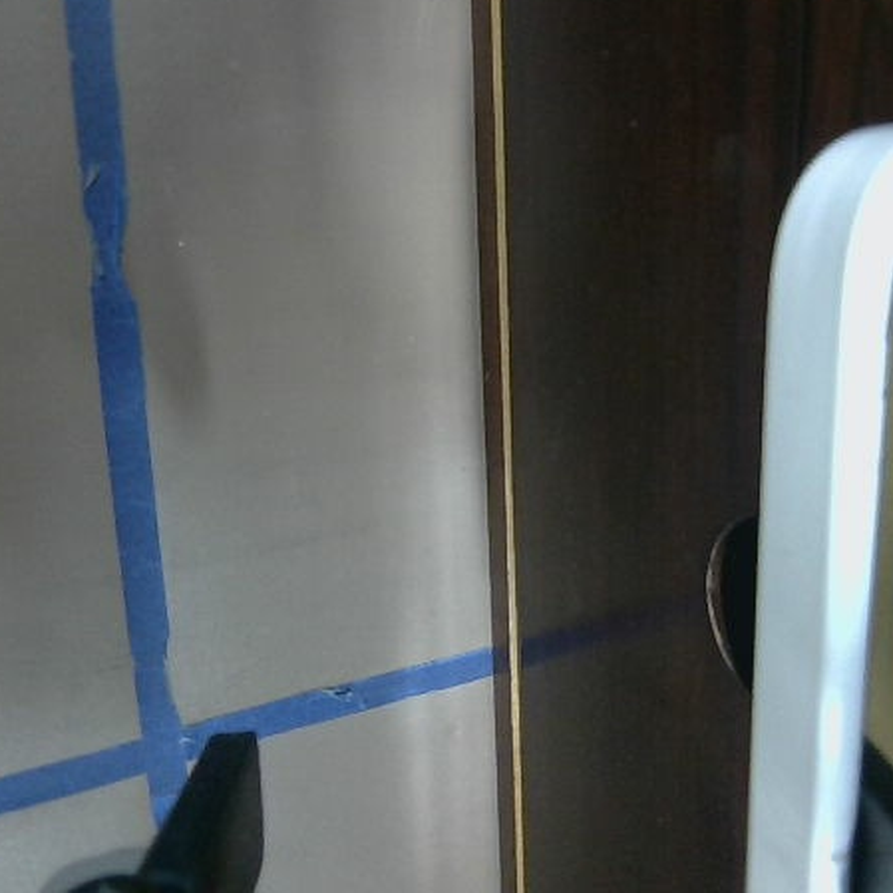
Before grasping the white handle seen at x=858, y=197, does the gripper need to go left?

No.

